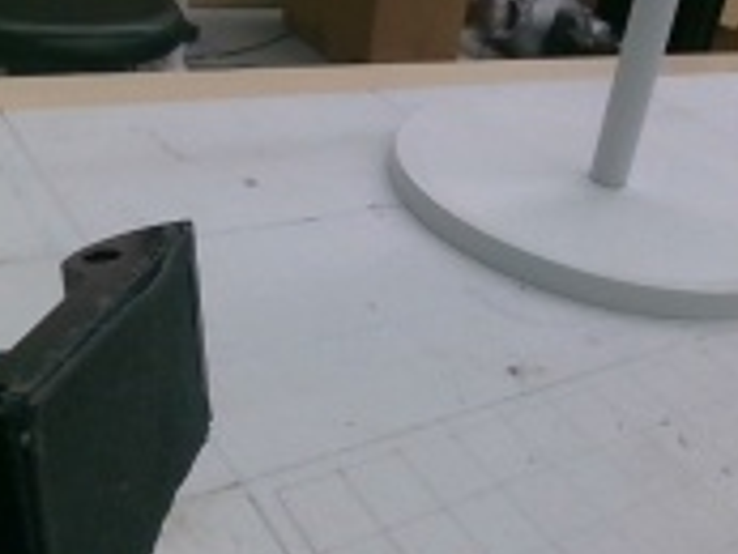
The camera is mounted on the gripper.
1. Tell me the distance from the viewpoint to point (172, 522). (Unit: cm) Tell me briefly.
Point (172, 522) has a depth from the camera of 23.9 cm.
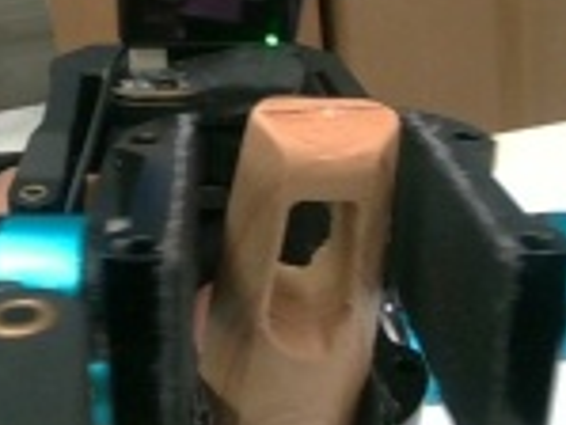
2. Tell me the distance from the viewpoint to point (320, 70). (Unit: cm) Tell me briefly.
Point (320, 70) has a depth from the camera of 20.7 cm.
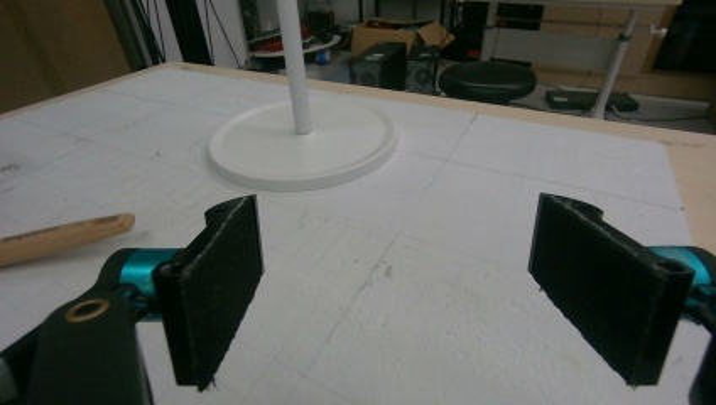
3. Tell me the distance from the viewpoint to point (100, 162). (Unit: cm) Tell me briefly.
Point (100, 162) has a depth from the camera of 39.9 cm.
